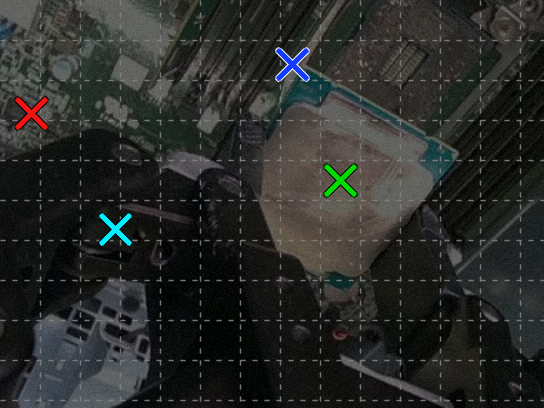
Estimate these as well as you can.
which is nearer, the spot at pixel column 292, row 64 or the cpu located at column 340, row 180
cpu located at column 340, row 180
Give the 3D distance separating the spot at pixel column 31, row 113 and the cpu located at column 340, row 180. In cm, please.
18.0
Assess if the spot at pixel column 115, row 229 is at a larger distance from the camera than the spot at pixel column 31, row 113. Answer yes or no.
No.
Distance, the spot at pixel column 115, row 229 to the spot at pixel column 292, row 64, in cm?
16.2
